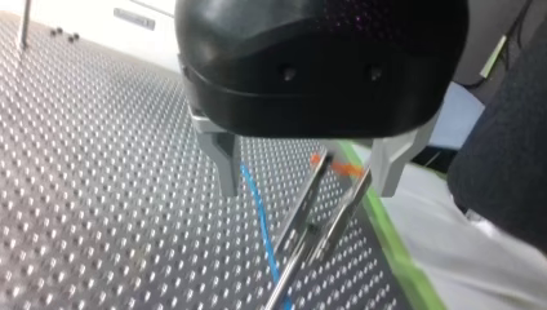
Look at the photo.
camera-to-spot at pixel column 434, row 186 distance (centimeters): 86.6
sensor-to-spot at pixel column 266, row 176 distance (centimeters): 54.0
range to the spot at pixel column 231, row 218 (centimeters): 41.6
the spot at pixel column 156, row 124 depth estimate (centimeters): 54.8
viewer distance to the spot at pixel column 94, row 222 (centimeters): 33.2
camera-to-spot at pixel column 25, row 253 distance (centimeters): 27.8
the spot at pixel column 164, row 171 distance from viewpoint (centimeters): 44.8
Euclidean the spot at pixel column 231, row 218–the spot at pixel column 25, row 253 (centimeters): 19.0
